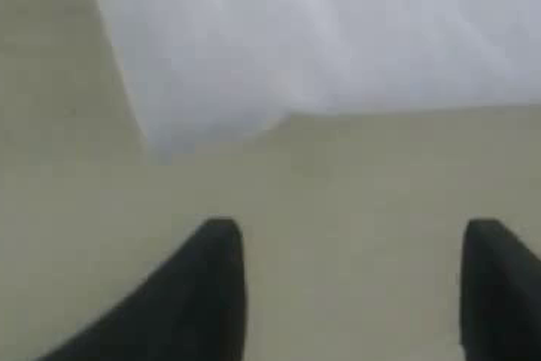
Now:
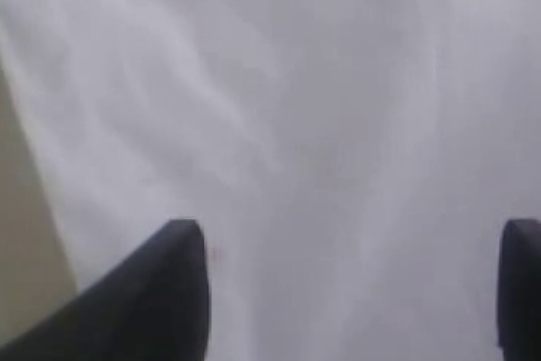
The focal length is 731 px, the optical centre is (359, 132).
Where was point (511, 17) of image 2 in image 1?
out of view
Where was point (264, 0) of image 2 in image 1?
out of view
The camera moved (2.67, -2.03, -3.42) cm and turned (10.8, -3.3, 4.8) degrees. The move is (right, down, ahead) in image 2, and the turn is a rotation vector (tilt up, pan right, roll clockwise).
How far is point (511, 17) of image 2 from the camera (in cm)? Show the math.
In image 1: out of view, so can't triangulate
Estimated depth ≈ 21.0 cm
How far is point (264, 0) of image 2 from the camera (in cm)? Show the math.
In image 1: out of view, so can't triangulate
Estimated depth ≈ 19.2 cm
